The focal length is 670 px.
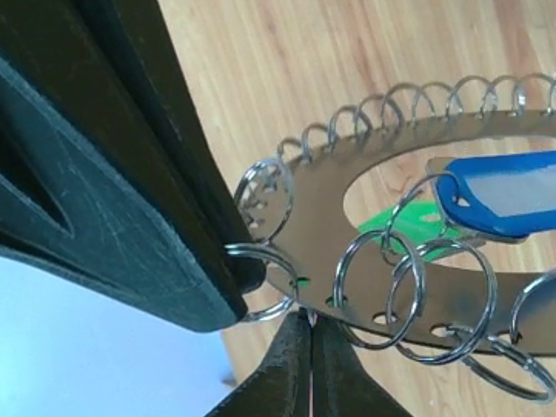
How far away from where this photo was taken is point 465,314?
0.426 feet

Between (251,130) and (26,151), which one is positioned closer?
(26,151)

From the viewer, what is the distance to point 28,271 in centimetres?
63.2

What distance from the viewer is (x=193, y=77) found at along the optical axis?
1.757 ft

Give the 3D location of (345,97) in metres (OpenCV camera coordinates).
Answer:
(0.040, -0.065, 0.394)

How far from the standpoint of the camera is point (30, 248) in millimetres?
130

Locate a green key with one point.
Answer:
(391,228)

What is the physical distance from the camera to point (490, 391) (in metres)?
0.383

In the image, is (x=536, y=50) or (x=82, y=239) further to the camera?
(x=536, y=50)

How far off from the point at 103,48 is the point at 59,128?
25mm

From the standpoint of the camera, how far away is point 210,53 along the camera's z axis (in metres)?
0.501

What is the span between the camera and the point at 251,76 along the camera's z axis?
46.7 centimetres

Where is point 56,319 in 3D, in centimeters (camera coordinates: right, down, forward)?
(-21.0, 10.6, 64.1)

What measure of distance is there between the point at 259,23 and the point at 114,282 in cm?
33.7

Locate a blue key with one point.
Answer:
(530, 191)

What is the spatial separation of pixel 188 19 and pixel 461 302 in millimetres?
420

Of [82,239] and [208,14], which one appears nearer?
[82,239]

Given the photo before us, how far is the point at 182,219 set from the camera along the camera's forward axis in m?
0.120

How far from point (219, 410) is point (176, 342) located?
24.95 inches
